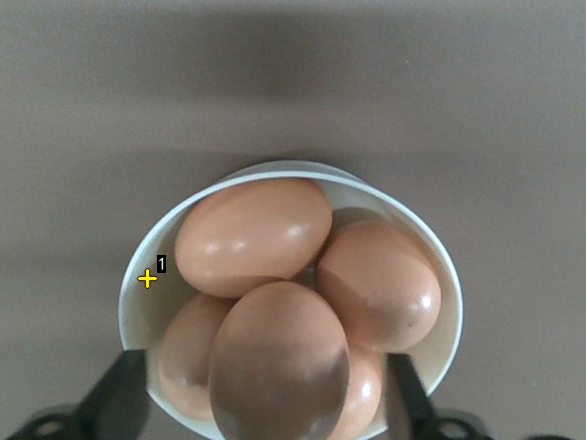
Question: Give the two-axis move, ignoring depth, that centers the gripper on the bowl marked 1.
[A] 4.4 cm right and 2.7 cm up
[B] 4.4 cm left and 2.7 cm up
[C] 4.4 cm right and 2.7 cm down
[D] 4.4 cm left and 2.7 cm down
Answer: [B] 4.4 cm left and 2.7 cm up

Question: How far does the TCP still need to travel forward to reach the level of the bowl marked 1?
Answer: 1.5 cm

